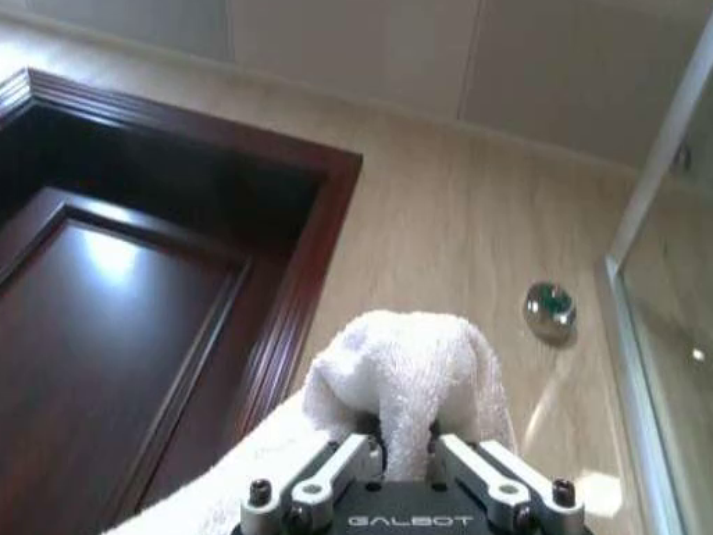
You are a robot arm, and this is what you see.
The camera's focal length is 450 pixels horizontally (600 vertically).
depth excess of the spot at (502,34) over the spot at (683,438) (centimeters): 39.7
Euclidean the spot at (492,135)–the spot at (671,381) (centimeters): 59.3
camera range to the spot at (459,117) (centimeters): 108.4
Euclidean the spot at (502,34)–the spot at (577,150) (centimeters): 27.7
